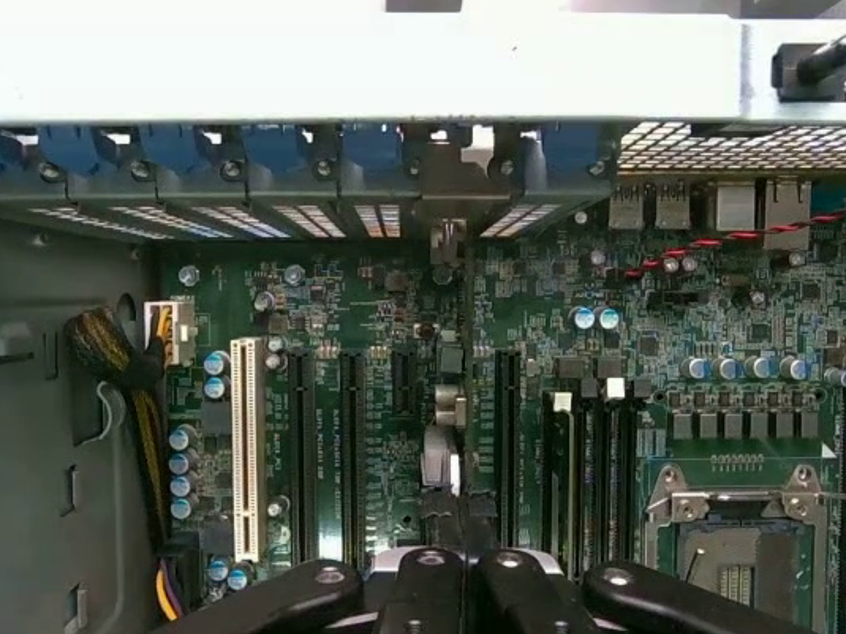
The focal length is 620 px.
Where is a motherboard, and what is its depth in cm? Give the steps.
Position in the image: (649, 418)
Endpoints: (167, 383), (843, 421)
Size in pixels = sqrt((843 - 167)^2 + (421 - 383)^2) = 677 px
Real size ≈ 27.5 cm
Depth = focal length * real size / size in pixels = 620 * 27.5 / 677 = 25.2 cm
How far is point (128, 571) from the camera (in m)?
0.229
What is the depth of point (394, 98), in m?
0.097
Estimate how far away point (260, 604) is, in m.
0.092
